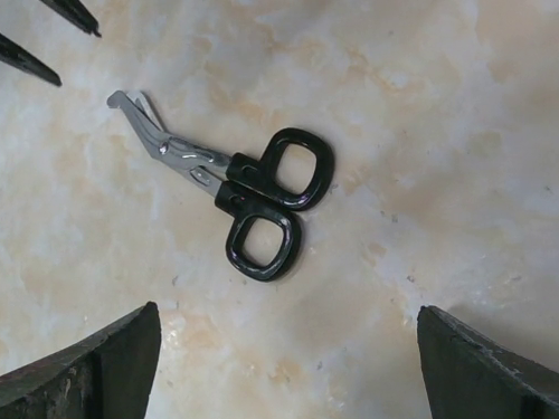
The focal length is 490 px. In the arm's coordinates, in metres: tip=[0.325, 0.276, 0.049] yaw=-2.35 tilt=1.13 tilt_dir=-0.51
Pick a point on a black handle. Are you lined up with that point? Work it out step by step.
Black handle: at (253, 172)
Going straight down, the gripper lands at: (336, 322)
Offset right in the image ≈ -0.034 m
Offset up in the image ≈ 0.062 m
Image right, in the arm's axes = (cos(yaw), sin(yaw)) = (cos(-2.35), sin(-2.35)) = (-0.703, -0.711)
Image up, in the arm's axes = (-sin(yaw), cos(yaw)) = (0.711, -0.703)
Move = offset right × image right + offset up × image up = -0.034 × (-0.703, -0.711) + 0.062 × (0.711, -0.703) = (0.068, -0.019) m
Target = tip + move = (0.325, 0.276) + (0.068, -0.019) = (0.393, 0.257) m
Length of the move = √(0.068² + (-0.019)²) = 0.071 m
Lined up (within 0.02 m)? 0.071 ≥ 0.02, so no
